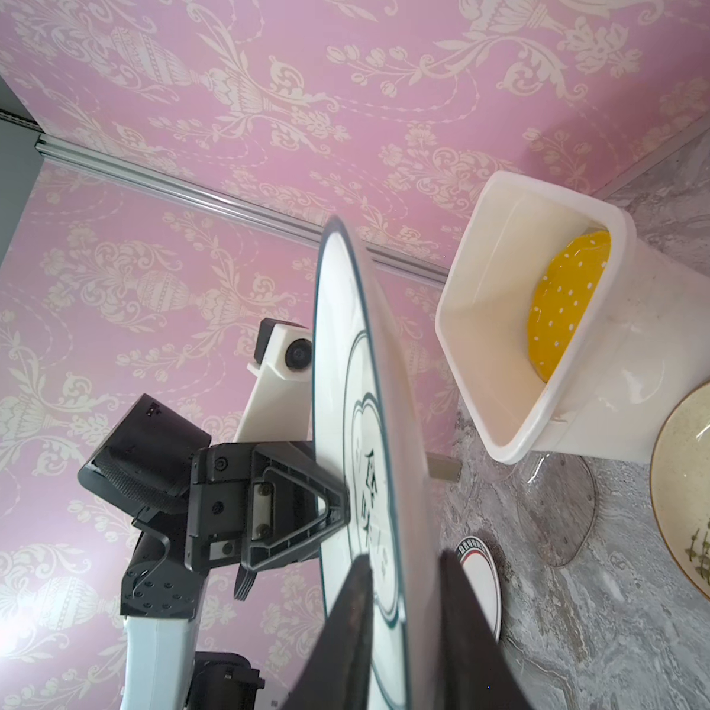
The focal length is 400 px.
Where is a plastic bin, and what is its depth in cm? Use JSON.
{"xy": [665, 326], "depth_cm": 33.1}
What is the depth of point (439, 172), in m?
0.671
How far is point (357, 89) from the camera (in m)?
0.544
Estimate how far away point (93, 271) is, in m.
0.794
